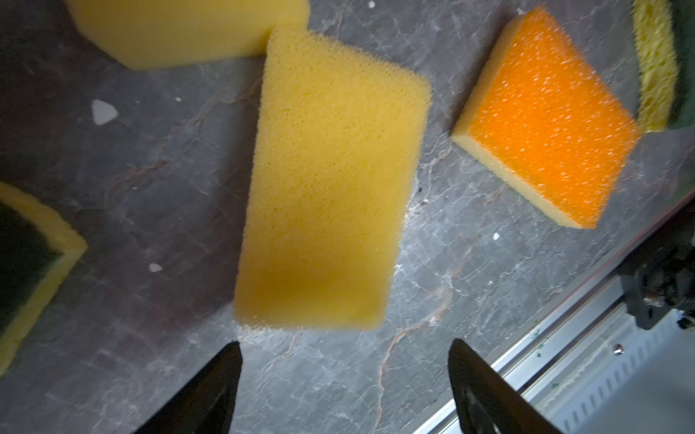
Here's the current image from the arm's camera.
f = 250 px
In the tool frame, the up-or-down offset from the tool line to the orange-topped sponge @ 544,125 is seven centimetres up.
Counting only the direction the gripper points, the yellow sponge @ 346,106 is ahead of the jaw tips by four centimetres.
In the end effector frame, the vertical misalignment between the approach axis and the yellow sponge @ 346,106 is eight centimetres up.
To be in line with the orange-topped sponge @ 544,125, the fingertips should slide eleven centimetres right.
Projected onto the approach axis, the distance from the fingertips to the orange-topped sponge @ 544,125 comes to eight centimetres.
